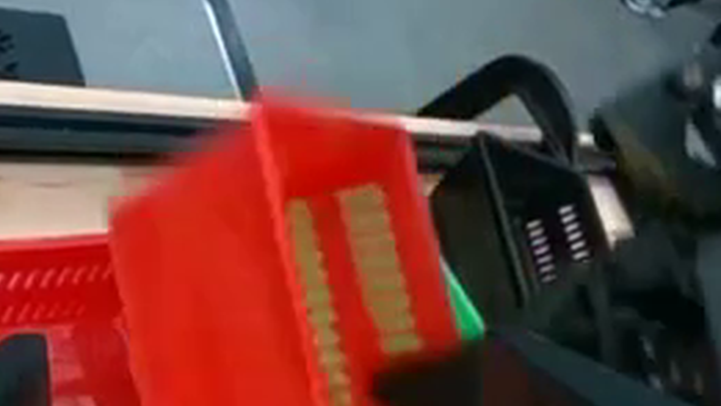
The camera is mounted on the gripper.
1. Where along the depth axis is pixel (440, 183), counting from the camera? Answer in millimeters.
603
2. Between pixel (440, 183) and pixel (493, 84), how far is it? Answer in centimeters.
16.8
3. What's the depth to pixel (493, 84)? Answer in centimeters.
74.0
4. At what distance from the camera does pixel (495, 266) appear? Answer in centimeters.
55.9
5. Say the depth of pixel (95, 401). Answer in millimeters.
354
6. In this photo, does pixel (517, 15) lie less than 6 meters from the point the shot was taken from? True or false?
True.
